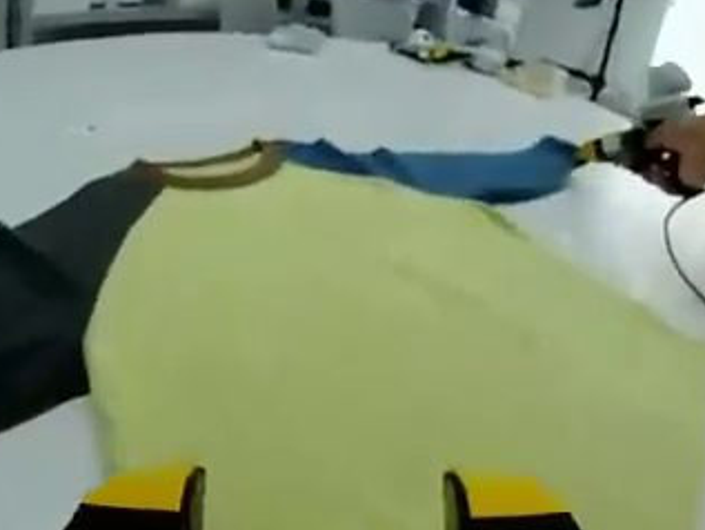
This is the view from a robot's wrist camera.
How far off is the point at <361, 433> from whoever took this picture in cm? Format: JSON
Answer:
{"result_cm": 19.5}
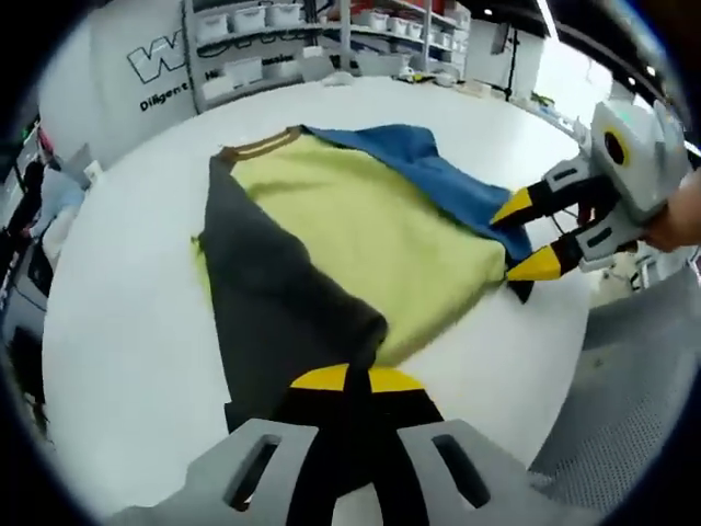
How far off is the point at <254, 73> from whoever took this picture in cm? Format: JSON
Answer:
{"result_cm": 150.2}
